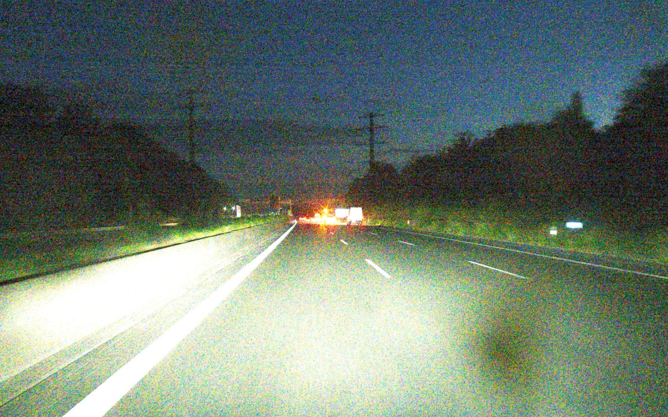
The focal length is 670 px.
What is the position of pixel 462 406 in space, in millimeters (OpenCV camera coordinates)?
(1036, 1517, 5393)

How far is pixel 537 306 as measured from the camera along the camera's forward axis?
37.3ft

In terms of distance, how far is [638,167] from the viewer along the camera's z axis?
35.5 m

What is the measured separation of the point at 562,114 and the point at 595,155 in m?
9.72

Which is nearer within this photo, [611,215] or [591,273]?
[591,273]

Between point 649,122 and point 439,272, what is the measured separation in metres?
22.4

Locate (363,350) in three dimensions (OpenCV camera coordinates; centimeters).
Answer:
(33, 153, 754)

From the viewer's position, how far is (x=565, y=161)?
161 ft

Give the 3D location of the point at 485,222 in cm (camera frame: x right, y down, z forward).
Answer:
(1108, 98, 4906)

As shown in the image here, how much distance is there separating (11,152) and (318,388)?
215 ft

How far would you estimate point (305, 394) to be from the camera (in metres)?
5.86

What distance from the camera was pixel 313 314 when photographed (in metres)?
10.2

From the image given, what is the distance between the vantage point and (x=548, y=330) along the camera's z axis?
9107 millimetres

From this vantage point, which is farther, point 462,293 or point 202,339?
point 462,293

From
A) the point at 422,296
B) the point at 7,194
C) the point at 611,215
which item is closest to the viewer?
the point at 422,296

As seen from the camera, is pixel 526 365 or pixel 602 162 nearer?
pixel 526 365

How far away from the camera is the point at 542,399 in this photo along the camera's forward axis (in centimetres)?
562

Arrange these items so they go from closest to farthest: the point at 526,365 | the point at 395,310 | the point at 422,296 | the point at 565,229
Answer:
1. the point at 526,365
2. the point at 395,310
3. the point at 422,296
4. the point at 565,229

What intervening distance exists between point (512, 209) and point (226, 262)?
41676 mm

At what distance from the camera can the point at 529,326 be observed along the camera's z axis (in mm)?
9372

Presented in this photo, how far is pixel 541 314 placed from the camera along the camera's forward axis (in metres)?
10.7

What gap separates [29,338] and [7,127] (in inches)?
2549

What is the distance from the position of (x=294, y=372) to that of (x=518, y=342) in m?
3.21
